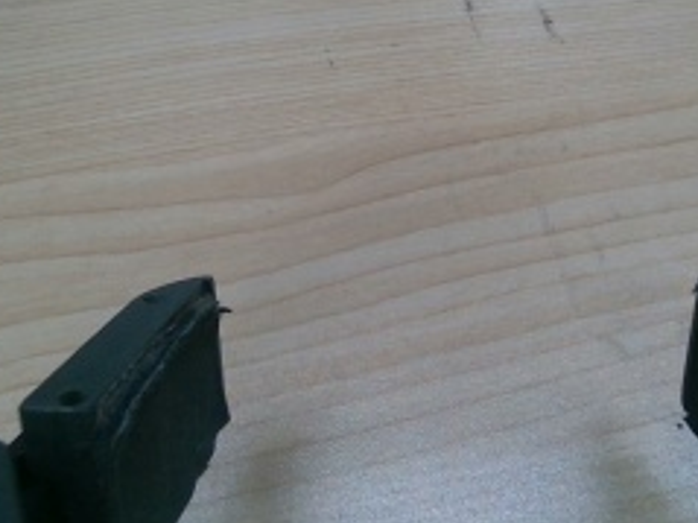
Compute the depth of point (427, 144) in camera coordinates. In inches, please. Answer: About 6.3 inches from the camera.
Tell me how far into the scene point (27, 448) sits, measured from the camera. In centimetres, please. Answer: Its depth is about 6.6 centimetres.
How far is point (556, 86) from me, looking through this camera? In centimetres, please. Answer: Approximately 16.8 centimetres.
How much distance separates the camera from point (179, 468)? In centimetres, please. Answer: 8.2 centimetres from the camera.
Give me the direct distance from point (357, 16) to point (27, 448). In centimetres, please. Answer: It's about 16.0 centimetres.
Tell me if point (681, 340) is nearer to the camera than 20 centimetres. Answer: Yes
